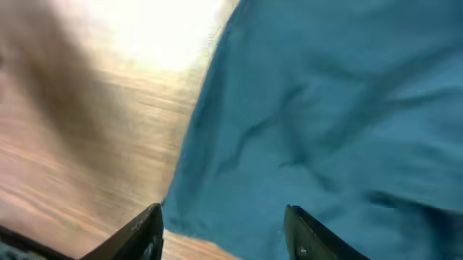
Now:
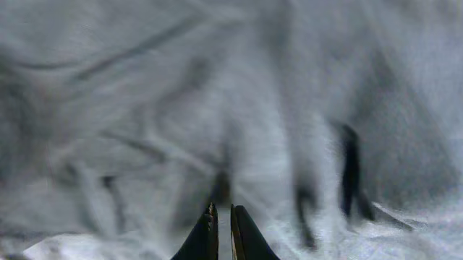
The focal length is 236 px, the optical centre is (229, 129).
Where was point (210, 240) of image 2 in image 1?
on the gripper
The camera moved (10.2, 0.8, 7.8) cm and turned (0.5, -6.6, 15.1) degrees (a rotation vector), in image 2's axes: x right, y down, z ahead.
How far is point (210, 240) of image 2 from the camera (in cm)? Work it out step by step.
Match in image 1: it moves with the camera, so can't triangulate
Depth ≈ 6.6 cm
